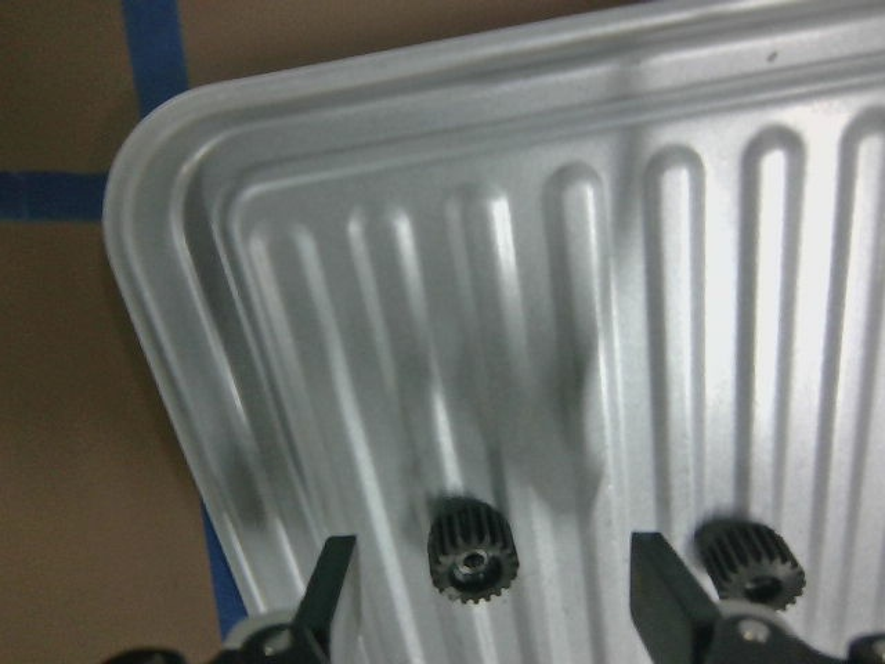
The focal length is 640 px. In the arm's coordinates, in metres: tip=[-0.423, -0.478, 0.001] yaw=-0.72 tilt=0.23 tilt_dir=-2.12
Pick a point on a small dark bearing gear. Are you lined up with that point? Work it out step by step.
Small dark bearing gear: at (472, 552)
Spot straight below the gripper: (492, 563)
Error right in the image ≈ -0.005 m
Error up in the image ≈ 0.006 m
Image right, in the arm's axes = (cos(yaw), sin(yaw)) = (cos(-0.72), sin(-0.72)) = (0.752, -0.659)
Image up, in the arm's axes = (-sin(yaw), cos(yaw)) = (0.659, 0.752)
Move = error right · image right + error up · image up = -0.005 · (0.752, -0.659) + 0.006 · (0.659, 0.752) = (0.000, 0.008) m
Goal = tip + move = (-0.423, -0.478) + (0.000, 0.008) = (-0.423, -0.470) m
Distance to move = √(0.000² + 0.008²) = 0.008 m
Lined up (within 0.02 m)? 0.008 < 0.02, so yes
